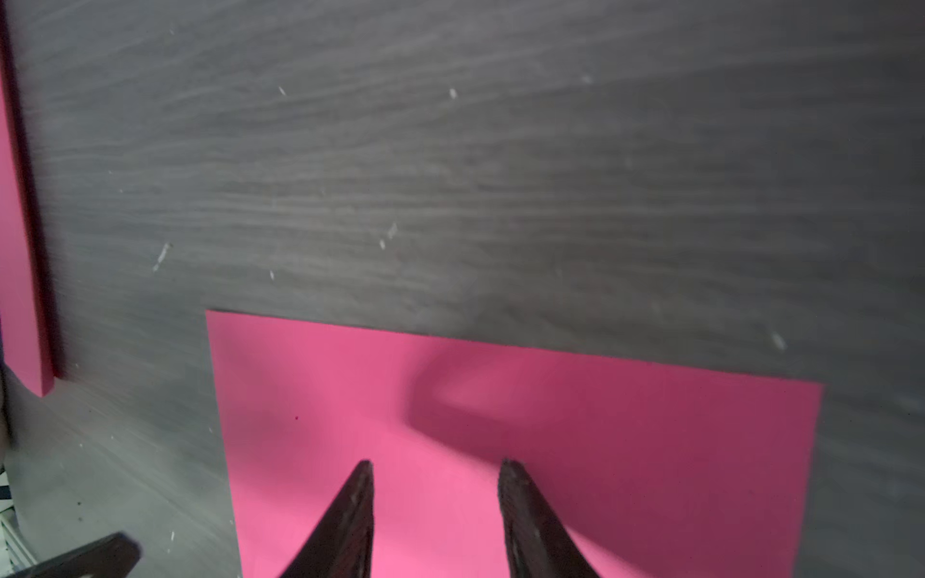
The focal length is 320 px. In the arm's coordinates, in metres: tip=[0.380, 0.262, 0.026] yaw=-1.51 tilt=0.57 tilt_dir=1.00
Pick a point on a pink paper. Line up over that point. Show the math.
Pink paper: at (663, 456)
Where the gripper would land: (462, 459)
Error right in the image ≈ 0.053 m
Error up in the image ≈ 0.017 m
Image right, in the arm's axes = (cos(yaw), sin(yaw)) = (cos(-1.51), sin(-1.51)) = (0.061, -0.998)
Image up, in the arm's axes = (-sin(yaw), cos(yaw)) = (0.998, 0.061)
Move = error right * image right + error up * image up = 0.053 * (0.061, -0.998) + 0.017 * (0.998, 0.061) = (0.020, -0.052) m
Target = tip + move = (0.380, 0.262) + (0.020, -0.052) = (0.400, 0.210) m
Length of the move = sqrt(0.020^2 + (-0.052)^2) = 0.056 m
Lined up already (within 0.02 m)? 0.056 >= 0.02, so no
